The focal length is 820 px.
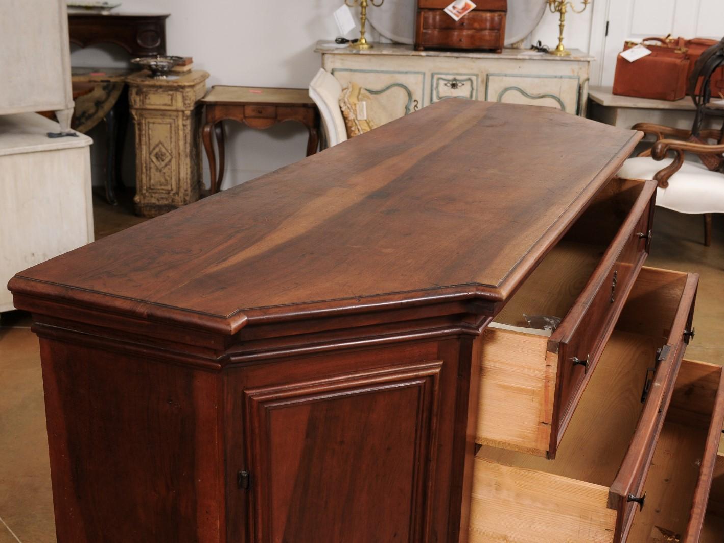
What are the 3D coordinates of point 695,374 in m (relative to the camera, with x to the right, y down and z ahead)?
(1.01, 0.31, 2.48)

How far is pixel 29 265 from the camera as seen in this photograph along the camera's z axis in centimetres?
339

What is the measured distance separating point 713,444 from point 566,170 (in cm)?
81

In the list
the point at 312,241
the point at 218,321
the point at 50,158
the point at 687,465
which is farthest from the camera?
the point at 50,158

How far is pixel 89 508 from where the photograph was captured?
52.5 inches

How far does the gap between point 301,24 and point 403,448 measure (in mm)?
4574

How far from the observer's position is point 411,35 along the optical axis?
5403 mm

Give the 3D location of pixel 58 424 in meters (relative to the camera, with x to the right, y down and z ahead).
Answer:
(-0.48, 0.24, 1.30)

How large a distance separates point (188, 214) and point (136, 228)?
12 cm

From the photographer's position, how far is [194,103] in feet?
16.5

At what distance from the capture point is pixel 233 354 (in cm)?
118

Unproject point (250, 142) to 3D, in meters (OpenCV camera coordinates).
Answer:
(-0.79, -0.90, 5.74)

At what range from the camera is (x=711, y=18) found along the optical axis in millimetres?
5210

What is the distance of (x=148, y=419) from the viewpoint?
124 centimetres

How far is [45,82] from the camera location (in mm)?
3362

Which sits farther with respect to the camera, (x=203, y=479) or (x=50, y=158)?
(x=50, y=158)

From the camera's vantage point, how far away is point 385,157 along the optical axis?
83.7 inches

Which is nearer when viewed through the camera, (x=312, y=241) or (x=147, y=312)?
(x=147, y=312)

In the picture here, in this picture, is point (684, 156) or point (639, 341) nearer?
point (639, 341)

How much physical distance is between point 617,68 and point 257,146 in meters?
2.44

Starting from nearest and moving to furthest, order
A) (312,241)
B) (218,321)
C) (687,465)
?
(218,321)
(312,241)
(687,465)

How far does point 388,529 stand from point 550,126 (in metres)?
1.60

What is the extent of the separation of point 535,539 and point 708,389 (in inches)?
46.7
